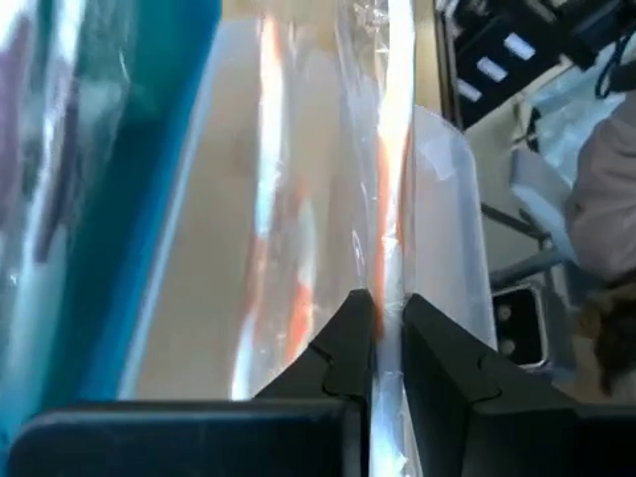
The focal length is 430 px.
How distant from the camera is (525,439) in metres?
0.04

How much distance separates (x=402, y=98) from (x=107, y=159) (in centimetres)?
9.7

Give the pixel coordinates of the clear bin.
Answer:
(453,199)

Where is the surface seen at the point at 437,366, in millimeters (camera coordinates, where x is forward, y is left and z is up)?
(66, -19, -20)

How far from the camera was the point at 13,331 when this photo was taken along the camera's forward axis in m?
0.12

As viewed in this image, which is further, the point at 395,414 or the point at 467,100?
the point at 467,100

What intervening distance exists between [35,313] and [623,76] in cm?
53.5

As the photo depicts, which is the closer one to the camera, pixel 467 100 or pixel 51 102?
pixel 51 102

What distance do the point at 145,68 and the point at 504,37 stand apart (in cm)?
50.7

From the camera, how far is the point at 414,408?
7.9 centimetres

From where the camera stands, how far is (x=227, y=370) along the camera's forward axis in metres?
0.17

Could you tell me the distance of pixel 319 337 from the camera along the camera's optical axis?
0.08m

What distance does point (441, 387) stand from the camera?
6.4 cm

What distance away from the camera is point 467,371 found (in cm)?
6.4

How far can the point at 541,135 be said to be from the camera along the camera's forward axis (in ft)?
7.23

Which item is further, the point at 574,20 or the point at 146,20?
the point at 574,20

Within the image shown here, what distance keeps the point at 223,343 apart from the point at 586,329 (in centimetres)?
54.3

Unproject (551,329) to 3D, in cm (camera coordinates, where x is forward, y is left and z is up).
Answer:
(20.9, -11.8, -4.6)
